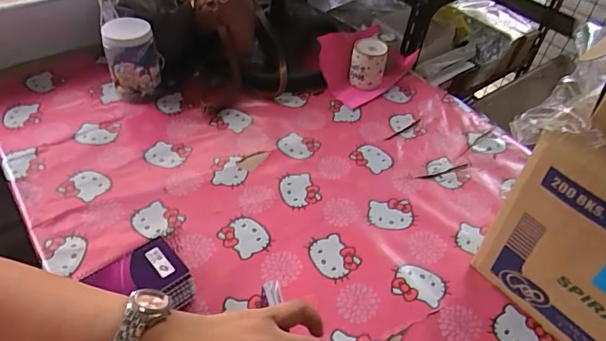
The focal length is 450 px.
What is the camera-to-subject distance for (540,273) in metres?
0.629

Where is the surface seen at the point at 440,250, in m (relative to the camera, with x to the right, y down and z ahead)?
(0.233, 0.135, 0.763)

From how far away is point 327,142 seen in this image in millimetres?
931

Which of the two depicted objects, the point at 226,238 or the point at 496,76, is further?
the point at 496,76

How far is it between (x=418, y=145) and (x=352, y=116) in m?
0.160

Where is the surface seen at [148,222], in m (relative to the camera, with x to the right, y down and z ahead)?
(-0.263, 0.088, 0.766)

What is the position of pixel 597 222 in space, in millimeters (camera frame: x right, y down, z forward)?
(341, 60, 521)

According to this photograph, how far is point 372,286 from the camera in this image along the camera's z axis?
70.5cm

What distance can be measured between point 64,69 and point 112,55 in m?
0.173

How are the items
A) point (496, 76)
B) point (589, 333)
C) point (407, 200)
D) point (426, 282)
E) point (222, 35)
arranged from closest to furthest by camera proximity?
point (589, 333) → point (426, 282) → point (407, 200) → point (222, 35) → point (496, 76)

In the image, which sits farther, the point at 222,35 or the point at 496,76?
the point at 496,76

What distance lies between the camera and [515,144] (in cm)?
95.9

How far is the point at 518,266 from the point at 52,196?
2.530 ft

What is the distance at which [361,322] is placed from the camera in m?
0.663

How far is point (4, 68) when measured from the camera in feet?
3.322

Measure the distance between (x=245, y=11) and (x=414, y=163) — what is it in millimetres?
509

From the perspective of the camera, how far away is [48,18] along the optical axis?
1.018 metres

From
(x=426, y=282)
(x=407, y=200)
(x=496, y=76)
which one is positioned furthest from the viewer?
(x=496, y=76)

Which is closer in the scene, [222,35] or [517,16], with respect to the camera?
[222,35]

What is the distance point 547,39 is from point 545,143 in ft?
4.625

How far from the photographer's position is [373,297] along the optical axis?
693 mm

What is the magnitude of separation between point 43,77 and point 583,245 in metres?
1.090

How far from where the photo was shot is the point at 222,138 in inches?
36.39
